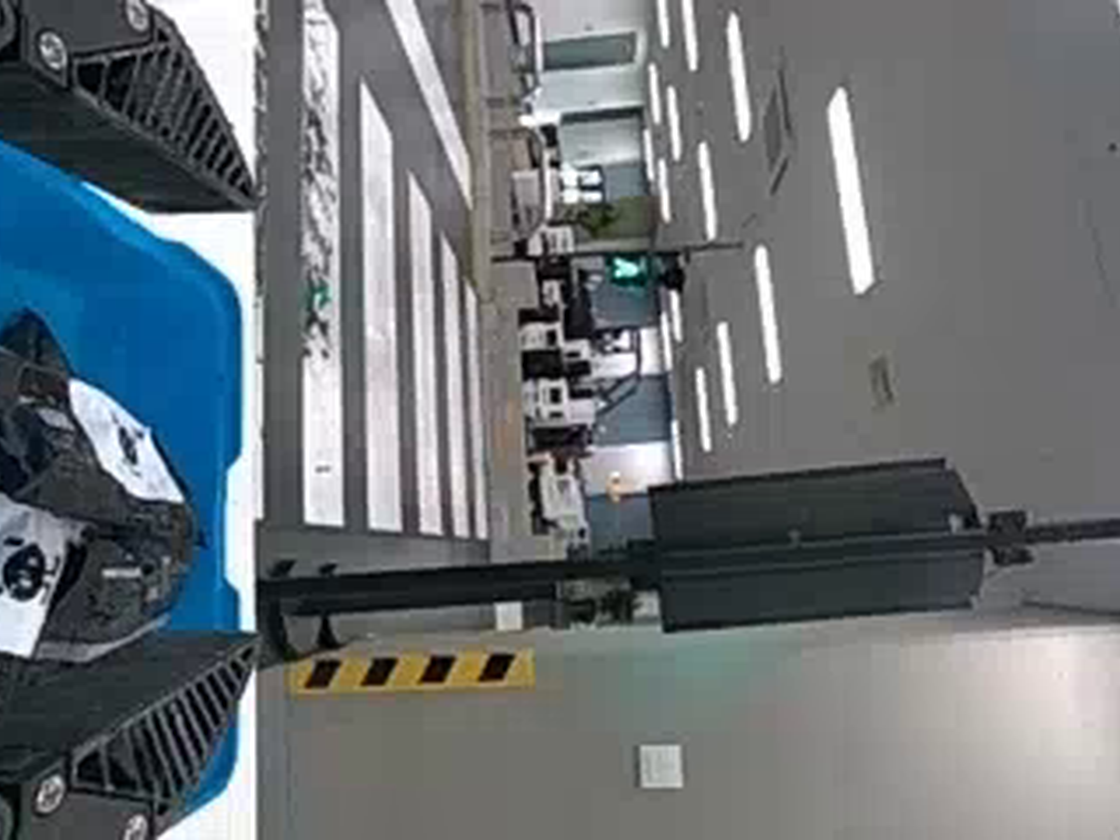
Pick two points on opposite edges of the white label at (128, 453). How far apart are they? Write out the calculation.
True span ≈ 6.4 cm
Edges: (93, 387), (153, 498)
Span in pixels = √((153 − 93)² + (498 − 387)²) = 126 px
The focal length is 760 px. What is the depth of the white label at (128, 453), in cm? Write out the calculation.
Depth = focal length × true span ÷ span in pixels = 760 × 6.4 ÷ 126 = 38.6 cm
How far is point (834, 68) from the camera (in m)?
4.658
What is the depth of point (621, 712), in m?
2.332
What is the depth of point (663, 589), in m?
1.710
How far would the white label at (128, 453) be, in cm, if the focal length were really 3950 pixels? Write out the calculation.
Depth = focal length × true span ÷ span in pixels = 3950 × 6.4 ÷ 126 = 200.6 cm
